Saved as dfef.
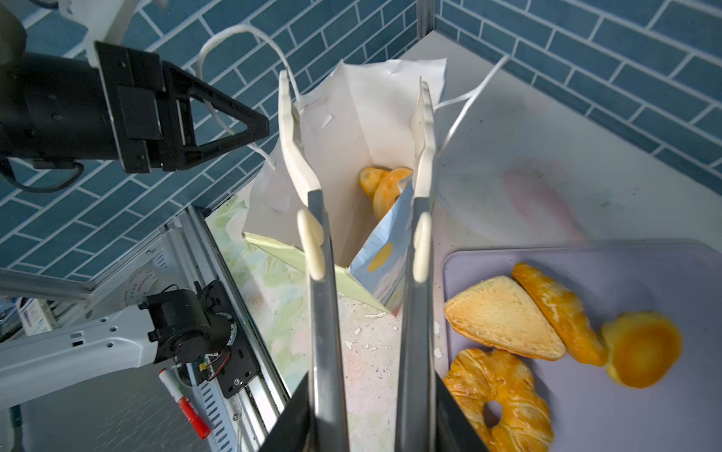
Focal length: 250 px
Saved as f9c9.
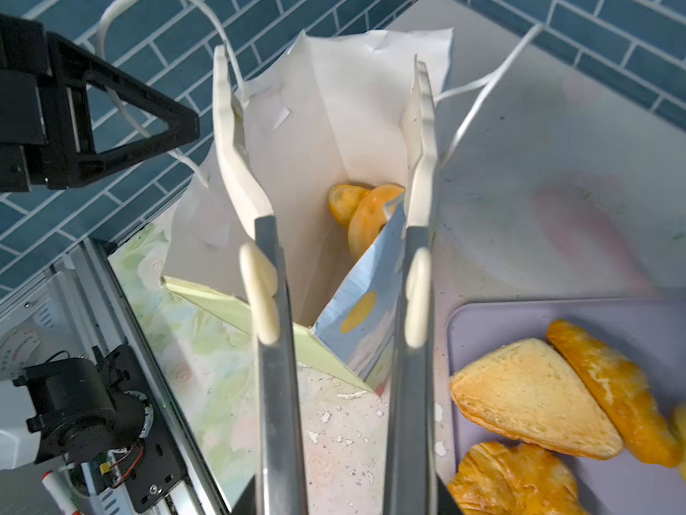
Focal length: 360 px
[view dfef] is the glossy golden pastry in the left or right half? right
